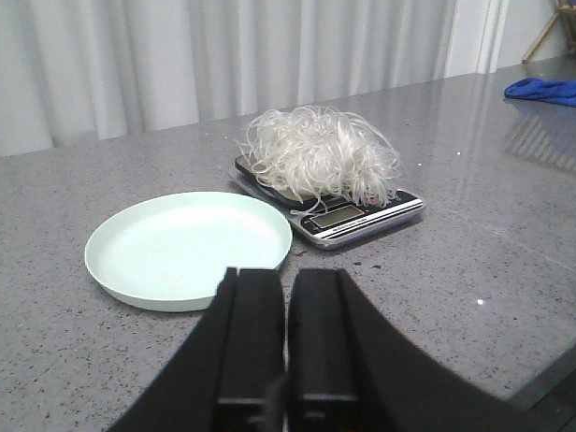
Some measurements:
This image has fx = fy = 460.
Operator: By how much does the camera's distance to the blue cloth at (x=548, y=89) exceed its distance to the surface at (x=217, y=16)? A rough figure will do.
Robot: About 16 centimetres.
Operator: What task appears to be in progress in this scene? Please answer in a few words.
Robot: Weighing or portioning stringy material
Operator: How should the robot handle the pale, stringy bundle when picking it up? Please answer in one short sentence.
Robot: It should grasp the bundle gently but deeply enough to gather the loose strands.
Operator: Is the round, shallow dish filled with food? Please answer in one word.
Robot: No
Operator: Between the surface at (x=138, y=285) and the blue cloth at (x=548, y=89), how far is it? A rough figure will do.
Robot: About 90 centimetres.
